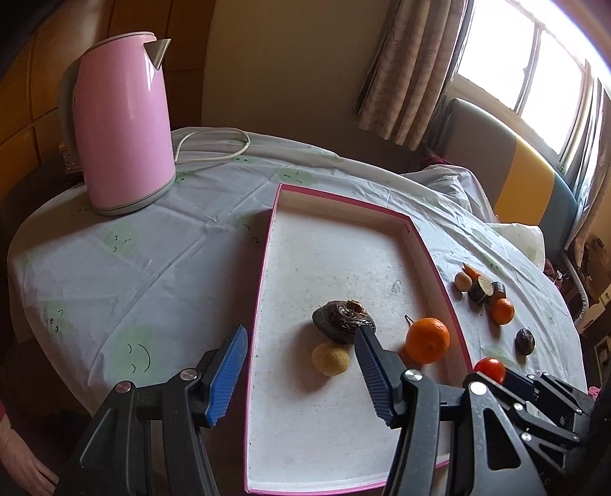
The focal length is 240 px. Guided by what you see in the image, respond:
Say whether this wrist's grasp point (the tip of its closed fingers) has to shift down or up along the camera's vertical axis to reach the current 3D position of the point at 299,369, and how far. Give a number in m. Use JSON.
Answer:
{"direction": "down", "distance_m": 0.041}

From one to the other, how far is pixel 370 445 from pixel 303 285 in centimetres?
15.2

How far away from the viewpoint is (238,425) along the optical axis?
5.03 inches

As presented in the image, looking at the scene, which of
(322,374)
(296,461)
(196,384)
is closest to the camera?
(196,384)

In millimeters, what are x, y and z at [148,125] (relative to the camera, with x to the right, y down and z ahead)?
(-185, -172, 202)

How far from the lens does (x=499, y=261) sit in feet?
1.177

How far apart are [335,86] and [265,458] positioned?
54.94 inches

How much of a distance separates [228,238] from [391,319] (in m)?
0.187

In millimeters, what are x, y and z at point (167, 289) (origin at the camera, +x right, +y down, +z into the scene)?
(-120, 20, 187)

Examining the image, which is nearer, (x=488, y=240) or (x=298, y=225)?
(x=298, y=225)

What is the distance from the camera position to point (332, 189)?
0.361m

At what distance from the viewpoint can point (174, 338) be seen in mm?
160

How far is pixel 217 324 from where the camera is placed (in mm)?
177

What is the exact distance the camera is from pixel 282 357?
16.7 cm

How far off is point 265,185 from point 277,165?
7.7 cm

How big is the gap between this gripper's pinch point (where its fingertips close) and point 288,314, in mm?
63

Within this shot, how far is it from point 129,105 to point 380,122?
41.15 inches

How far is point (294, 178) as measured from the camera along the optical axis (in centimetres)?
35.6

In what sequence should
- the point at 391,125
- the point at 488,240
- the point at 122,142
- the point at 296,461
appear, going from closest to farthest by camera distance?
1. the point at 296,461
2. the point at 122,142
3. the point at 488,240
4. the point at 391,125

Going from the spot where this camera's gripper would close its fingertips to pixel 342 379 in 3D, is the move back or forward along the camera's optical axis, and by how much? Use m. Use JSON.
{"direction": "forward", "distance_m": 0.033}

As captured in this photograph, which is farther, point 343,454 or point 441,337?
point 441,337

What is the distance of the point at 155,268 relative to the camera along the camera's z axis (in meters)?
0.200

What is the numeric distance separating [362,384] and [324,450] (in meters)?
0.061

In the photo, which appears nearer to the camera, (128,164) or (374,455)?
(374,455)

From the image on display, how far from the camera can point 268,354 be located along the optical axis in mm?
166

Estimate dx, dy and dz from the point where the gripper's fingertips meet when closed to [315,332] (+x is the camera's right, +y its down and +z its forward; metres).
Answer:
(0.012, 0.019, 0.057)

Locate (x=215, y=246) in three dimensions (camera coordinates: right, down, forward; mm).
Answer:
(-88, -21, 232)
